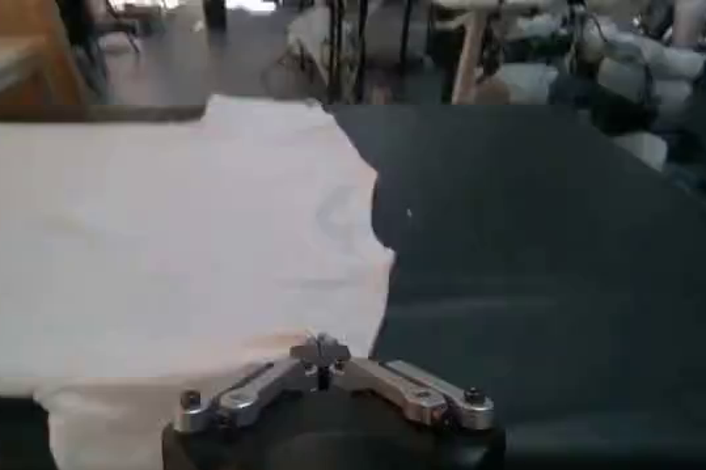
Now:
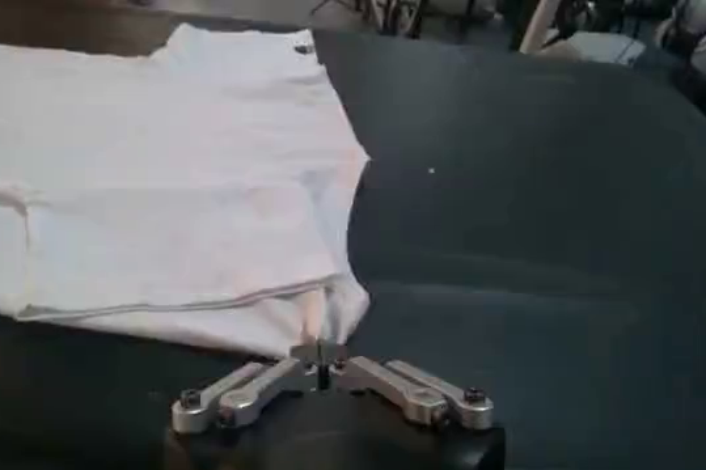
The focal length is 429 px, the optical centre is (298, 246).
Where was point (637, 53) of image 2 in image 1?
[553, 77]
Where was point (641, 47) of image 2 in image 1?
[555, 73]
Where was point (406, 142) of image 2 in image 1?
[386, 191]
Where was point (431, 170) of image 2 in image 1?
[409, 212]
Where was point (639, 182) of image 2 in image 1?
[571, 197]
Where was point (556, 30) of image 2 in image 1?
[481, 69]
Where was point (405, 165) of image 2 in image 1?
[389, 211]
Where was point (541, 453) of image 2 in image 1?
[538, 409]
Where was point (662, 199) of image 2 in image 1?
[590, 208]
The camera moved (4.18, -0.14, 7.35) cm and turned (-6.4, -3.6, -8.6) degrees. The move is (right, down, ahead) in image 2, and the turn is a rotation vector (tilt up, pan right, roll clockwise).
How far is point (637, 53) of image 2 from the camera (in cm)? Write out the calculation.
Same point in image 1: (553, 77)
Lens distortion: small
With the camera's turn undone = (553, 77) rotated by (6.4, 3.6, 8.6) degrees = (633, 57)
Disparity in x = 633 - 637 = -4 px, too small to triangulate
Depth ~ 238.7 cm
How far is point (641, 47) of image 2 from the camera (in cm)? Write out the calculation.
Same point in image 1: (555, 73)
Lens distortion: small
With the camera's turn undone = (555, 73) rotated by (6.4, 3.6, 8.6) degrees = (637, 53)
Disparity in y = 53 - 47 = 6 px, too small to triangulate
Depth ~ 238.7 cm
